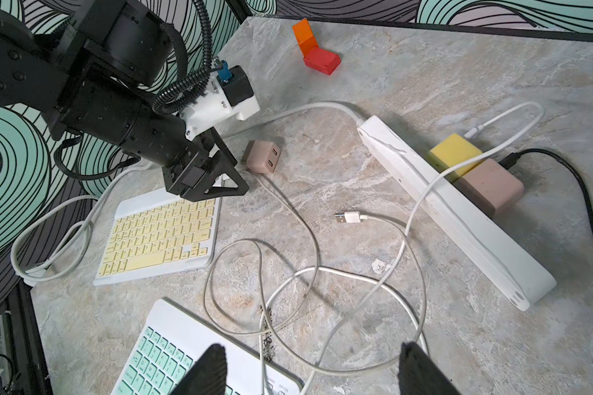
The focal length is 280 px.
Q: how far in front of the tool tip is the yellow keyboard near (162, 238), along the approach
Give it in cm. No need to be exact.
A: Approx. 31cm
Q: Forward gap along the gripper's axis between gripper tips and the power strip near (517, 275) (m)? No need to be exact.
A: Approx. 0.10m
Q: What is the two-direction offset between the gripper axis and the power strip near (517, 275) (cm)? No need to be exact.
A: 15cm to the right and 5cm down
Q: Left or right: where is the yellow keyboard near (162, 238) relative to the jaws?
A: Left
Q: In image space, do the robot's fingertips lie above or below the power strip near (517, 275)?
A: Below
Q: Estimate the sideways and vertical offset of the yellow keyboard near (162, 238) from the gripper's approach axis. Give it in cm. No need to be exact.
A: 24cm to the left and 17cm down
